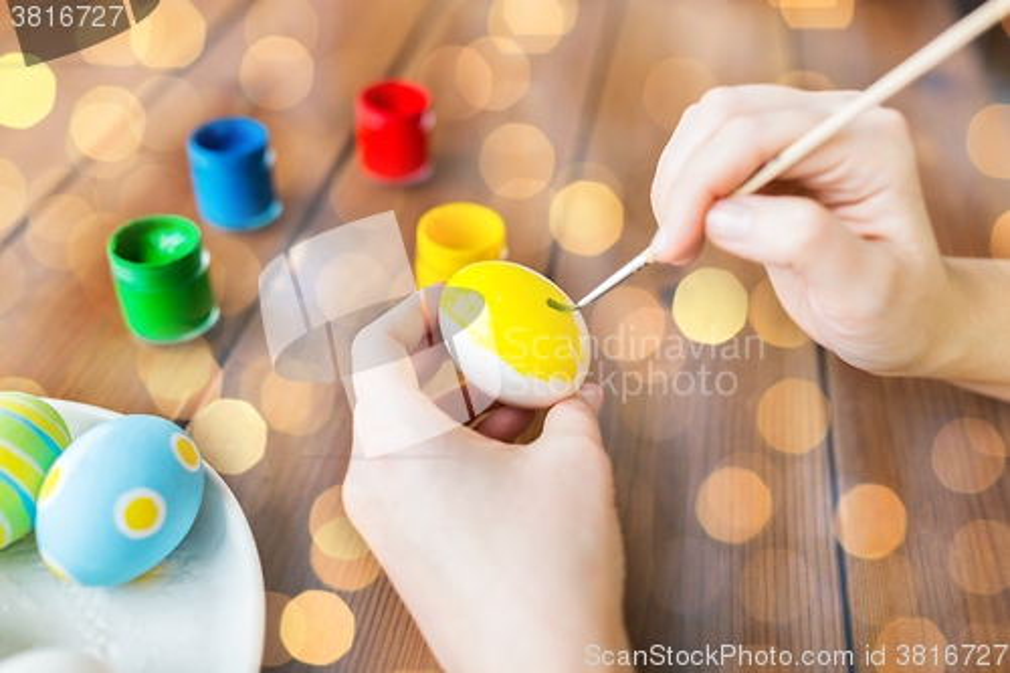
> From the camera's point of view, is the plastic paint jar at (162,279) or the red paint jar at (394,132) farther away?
the red paint jar
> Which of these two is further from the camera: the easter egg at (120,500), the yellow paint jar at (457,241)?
the yellow paint jar
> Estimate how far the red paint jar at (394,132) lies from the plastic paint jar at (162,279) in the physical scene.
approx. 108 mm
